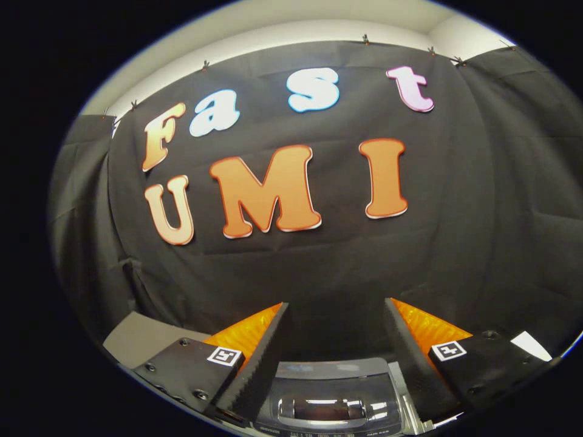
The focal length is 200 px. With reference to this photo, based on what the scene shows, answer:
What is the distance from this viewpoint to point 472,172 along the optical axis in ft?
1.77

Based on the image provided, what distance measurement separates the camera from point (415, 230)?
0.63 m

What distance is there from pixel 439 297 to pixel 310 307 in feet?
2.08

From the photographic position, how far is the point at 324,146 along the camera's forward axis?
0.61 metres

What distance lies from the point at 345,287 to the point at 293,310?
252 millimetres

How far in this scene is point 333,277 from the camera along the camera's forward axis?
70.2 cm

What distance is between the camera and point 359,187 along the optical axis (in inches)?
24.51

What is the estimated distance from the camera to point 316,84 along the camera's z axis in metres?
0.57

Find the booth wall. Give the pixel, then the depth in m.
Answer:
[489,212], 0.550 m

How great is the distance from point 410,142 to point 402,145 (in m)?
0.04

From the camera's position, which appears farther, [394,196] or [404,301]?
[404,301]

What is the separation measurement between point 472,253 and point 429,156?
0.57m

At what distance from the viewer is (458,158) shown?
54.5 centimetres

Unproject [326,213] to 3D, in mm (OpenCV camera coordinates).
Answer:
(117, -20, 655)

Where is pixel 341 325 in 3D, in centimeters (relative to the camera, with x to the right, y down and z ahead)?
(19.8, 56.1, 74.1)

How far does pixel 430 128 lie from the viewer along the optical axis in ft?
1.78

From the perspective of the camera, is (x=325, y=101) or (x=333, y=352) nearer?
(x=325, y=101)
